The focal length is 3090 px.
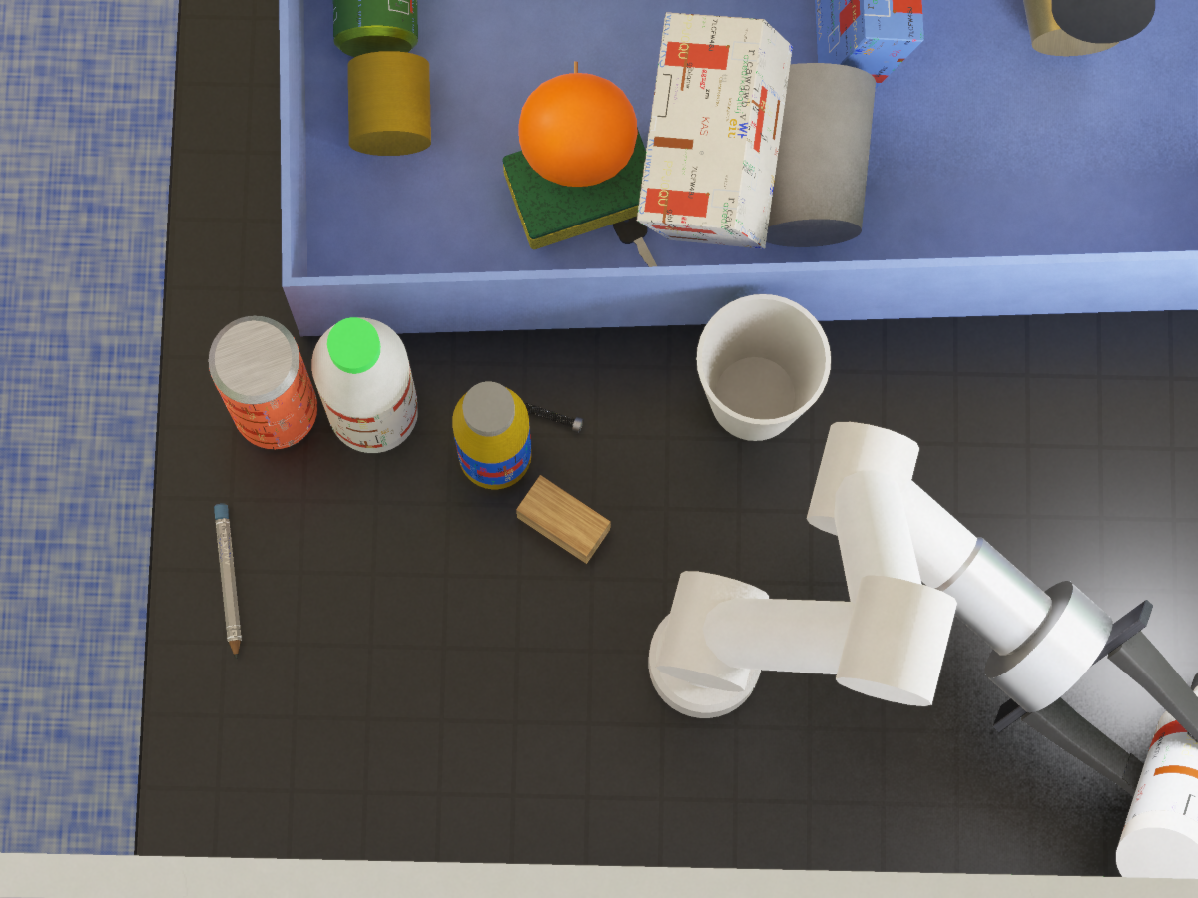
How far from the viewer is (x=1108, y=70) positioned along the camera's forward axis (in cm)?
197.5

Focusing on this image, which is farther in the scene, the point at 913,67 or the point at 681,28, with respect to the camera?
the point at 913,67

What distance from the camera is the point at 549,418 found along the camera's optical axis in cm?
192.4

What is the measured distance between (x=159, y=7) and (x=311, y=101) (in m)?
0.934

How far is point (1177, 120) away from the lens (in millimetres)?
1969

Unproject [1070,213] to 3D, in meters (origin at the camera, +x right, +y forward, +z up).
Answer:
(0.298, 1.955, 0.149)

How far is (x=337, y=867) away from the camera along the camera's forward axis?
4.657 feet

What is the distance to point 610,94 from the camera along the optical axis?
1.869 meters

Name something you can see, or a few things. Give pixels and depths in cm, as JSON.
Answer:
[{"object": "cylinder", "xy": [389, 103], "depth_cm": 191.5}, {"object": "bottle", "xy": [365, 384], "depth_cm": 179.0}]

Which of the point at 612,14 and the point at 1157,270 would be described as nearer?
the point at 1157,270

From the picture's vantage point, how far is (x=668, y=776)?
6.178 feet

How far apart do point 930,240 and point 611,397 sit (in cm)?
22.5

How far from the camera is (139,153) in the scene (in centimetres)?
282.7

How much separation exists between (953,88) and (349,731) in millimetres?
559

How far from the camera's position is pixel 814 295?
1.882m

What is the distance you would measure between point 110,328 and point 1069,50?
3.696 ft

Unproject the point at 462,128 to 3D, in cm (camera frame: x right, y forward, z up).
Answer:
(-8.7, 196.5, 20.4)

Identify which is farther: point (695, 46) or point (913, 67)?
point (913, 67)
